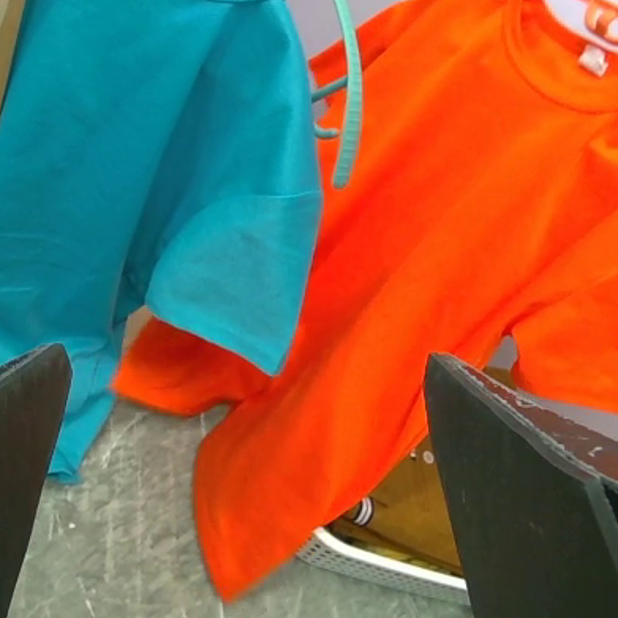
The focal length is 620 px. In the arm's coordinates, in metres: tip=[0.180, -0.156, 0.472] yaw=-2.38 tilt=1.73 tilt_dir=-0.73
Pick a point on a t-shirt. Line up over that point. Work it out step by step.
T-shirt: at (514, 206)
Spot straight below the gripper: below the picture
Offset right in the picture: about 0.237 m
Offset up in the picture: about 0.305 m
Picture right, in the arm's axes = (cos(yaw), sin(yaw)) = (cos(-2.38), sin(-2.38)) = (-0.724, -0.690)
Picture up, in the arm's axes = (-sin(yaw), cos(yaw)) = (0.690, -0.724)
Move = offset right * picture right + offset up * picture up = 0.237 * (-0.724, -0.690) + 0.305 * (0.690, -0.724) = (0.039, -0.384) m
Target = tip + move = (0.180, -0.156) + (0.039, -0.384) = (0.219, -0.540) m
Distance to move = sqrt(0.039^2 + (-0.384)^2) = 0.386 m
Lined up before the move (within 0.02 m)? 0.386 >= 0.02, so no
